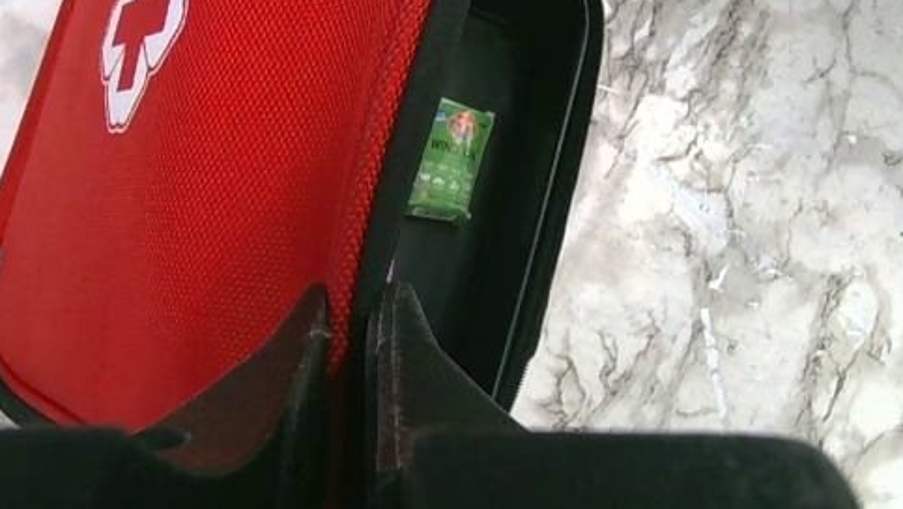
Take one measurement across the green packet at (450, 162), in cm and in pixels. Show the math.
Real size ≈ 5.8 cm
Edges: (437, 218), (465, 105)
Size in pixels = √((465 − 437)² + (218 − 105)²) = 116 px
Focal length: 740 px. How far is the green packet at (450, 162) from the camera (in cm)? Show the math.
Depth = focal length × real size ÷ size in pixels = 740 × 5.8 ÷ 116 = 37.0 cm
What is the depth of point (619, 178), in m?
0.423
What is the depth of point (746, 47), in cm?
44.6
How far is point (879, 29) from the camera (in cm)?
46.3
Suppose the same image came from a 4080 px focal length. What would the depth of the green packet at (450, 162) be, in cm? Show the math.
Depth = focal length × real size ÷ size in pixels = 4080 × 5.8 ÷ 116 = 204.0 cm
